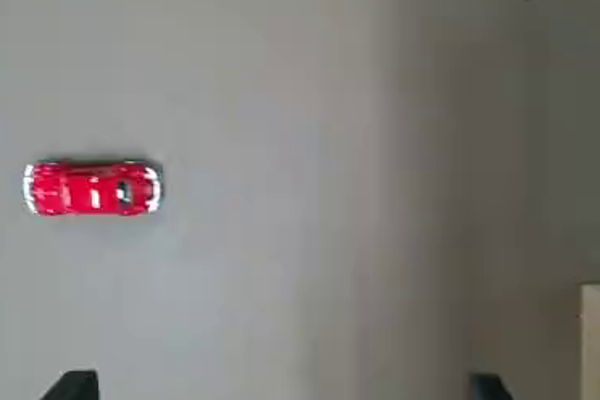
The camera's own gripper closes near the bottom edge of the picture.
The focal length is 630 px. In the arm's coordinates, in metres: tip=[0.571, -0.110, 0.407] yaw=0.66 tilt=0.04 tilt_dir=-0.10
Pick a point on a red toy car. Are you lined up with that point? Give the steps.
Red toy car: at (62, 187)
Spot straight below the gripper: (307, 168)
Gap right in the image ≈ -0.211 m
Gap up in the image ≈ -0.013 m
Image right, in the arm's axes = (cos(yaw), sin(yaw)) = (cos(0.66), sin(0.66)) = (0.790, 0.613)
Image up, in the arm's axes = (-sin(yaw), cos(yaw)) = (-0.613, 0.790)
Move = gap right * image right + gap up * image up = -0.211 * (0.790, 0.613) + (-0.013) * (-0.613, 0.790) = (-0.159, -0.140) m
Target = tip + move = (0.571, -0.110) + (-0.159, -0.140) = (0.412, -0.250) m
Length of the move = sqrt((-0.159)^2 + (-0.140)^2) = 0.212 m
Lined up (within 0.02 m)? 0.212 >= 0.02, so no
